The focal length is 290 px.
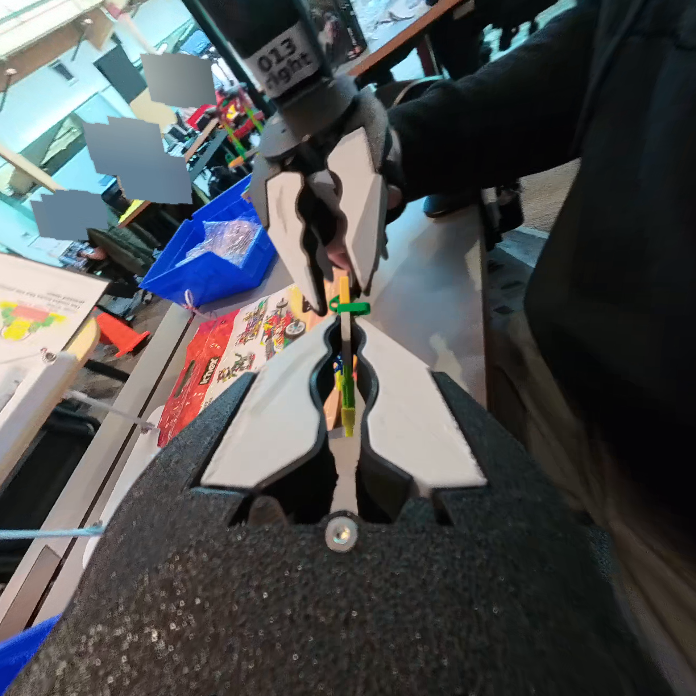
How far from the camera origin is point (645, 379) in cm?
15.7

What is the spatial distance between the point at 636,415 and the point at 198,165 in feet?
9.046

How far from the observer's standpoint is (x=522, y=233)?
58.0cm

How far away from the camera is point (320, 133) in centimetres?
17.5

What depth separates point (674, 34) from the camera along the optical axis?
137mm

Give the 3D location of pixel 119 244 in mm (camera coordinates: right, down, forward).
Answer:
(-2464, -1113, 3153)

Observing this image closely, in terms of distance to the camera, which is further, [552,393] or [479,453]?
[552,393]

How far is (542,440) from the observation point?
0.249m

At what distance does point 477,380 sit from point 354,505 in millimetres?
139

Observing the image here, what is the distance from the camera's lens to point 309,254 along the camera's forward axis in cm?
16.0

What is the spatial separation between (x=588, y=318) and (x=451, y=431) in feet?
0.577

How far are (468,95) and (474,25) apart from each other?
158.8 cm

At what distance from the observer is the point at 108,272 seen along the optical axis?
351.0 cm

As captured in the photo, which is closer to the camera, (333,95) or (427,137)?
(333,95)

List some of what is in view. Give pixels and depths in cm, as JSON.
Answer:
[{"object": "yellow rod", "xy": [344, 290], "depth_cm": 12.8}]

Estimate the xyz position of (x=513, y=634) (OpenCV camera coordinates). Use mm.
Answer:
(23, 40, 41)

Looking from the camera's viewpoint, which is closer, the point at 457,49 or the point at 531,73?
the point at 531,73

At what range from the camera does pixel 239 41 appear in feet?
0.524
